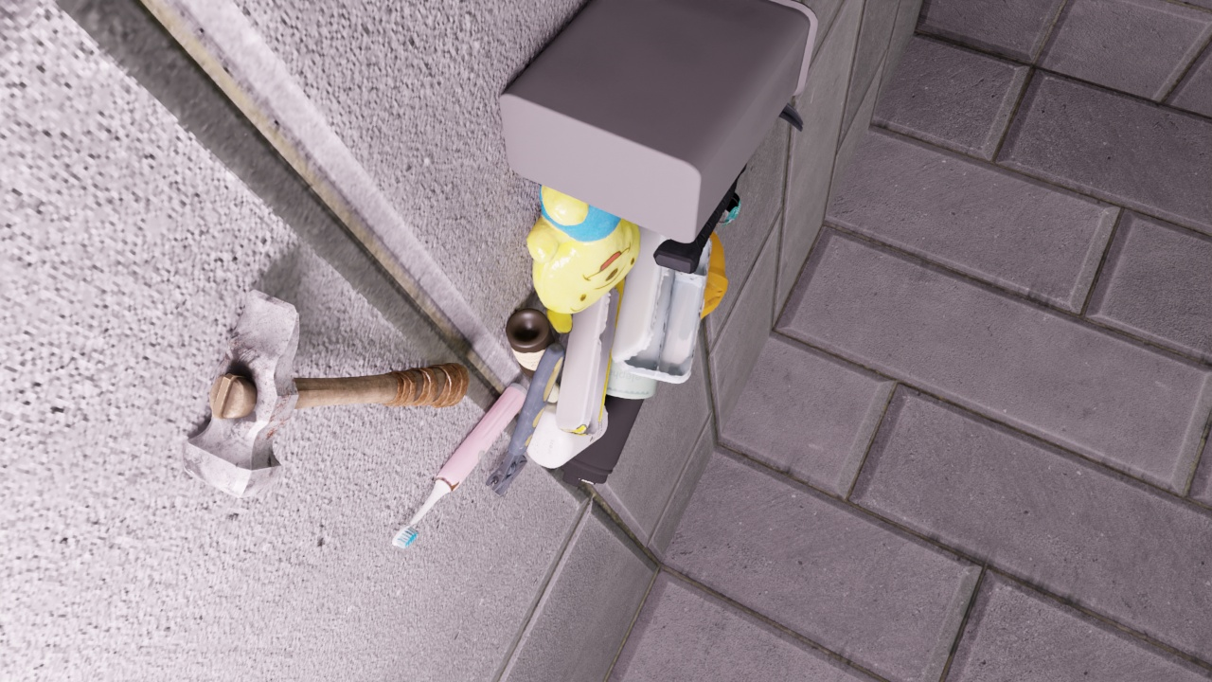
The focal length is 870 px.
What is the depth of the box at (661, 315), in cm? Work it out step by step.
Edge pixels: (661, 236), (638, 375)
Physical span across the line of sight ≈ 16.4 cm
Span in the image = √((661 − 638)² + (375 − 236)²) = 141 px
Distance from the camera = focal length × physical span ÷ span in the image = 870 × 16.4 ÷ 141 = 101.2 cm
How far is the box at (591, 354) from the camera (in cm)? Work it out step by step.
Edge pixels: (608, 292), (584, 434)
Physical span across the line of sight ≈ 16.7 cm
Span in the image = √((608 − 584)² + (434 − 292)²) = 144 px
Distance from the camera = focal length × physical span ÷ span in the image = 870 × 16.7 ÷ 144 = 100.9 cm
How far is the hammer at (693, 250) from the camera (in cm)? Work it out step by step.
Edge pixels: (802, 118), (667, 268)
Physical span across the line of sight ≈ 23.5 cm
Span in the image = √((802 − 667)² + (268 − 118)²) = 202 px
Distance from the camera = focal length × physical span ÷ span in the image = 870 × 23.5 ÷ 202 = 101.2 cm
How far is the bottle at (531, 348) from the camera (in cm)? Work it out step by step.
Edge pixels: (521, 308), (555, 402)
Physical span across the line of sight ≈ 11.2 cm
Span in the image = √((555 − 521)² + (402 − 308)²) = 100 px
Distance from the camera = focal length × physical span ÷ span in the image = 870 × 11.2 ÷ 100 = 97.4 cm
